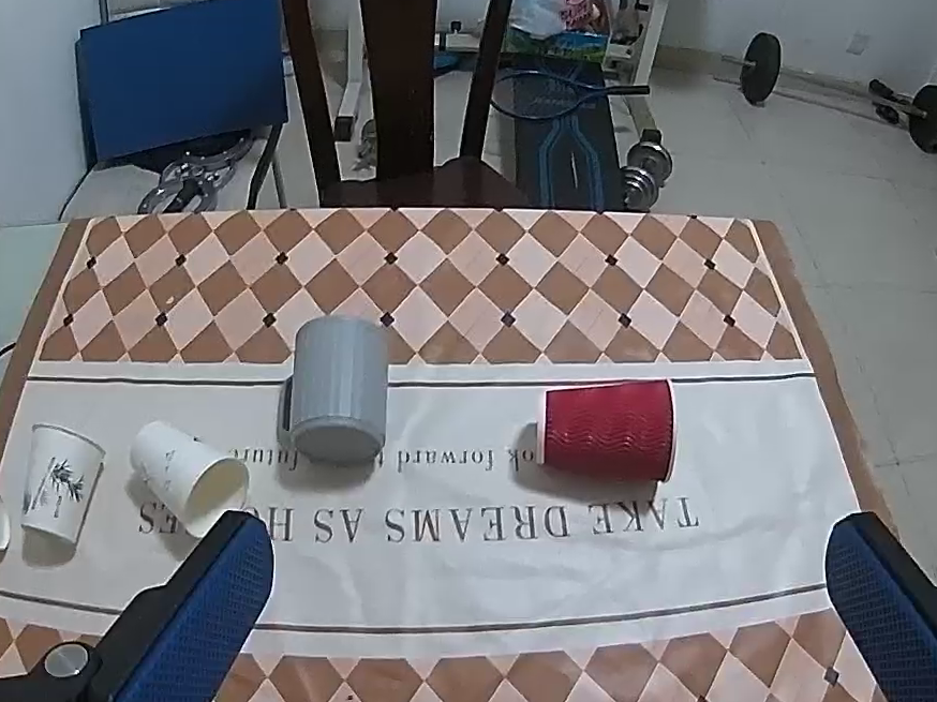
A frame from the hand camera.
[request] With the photo rotated by one half turn, is the red ribbed paper cup at [598, 430] to the right or left of the grey ribbed mug?
[reply] left
[request] If you rotated the image a full 360 degrees, which side of the red ribbed paper cup at [598, 430] would the grey ribbed mug be on, left or right?
[reply] left
